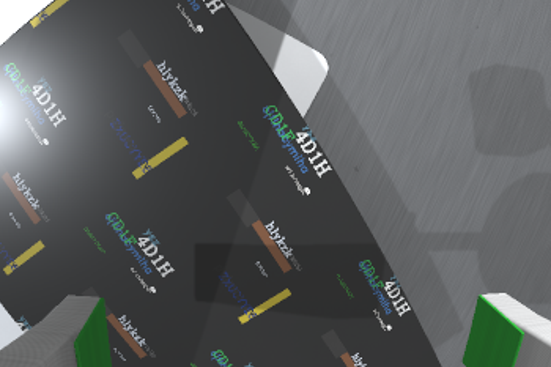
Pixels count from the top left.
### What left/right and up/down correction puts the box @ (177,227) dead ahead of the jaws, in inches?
Shift 1.5 inches left and 0.7 inches up.

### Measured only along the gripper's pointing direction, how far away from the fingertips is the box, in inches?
I'd say 2.0 inches.

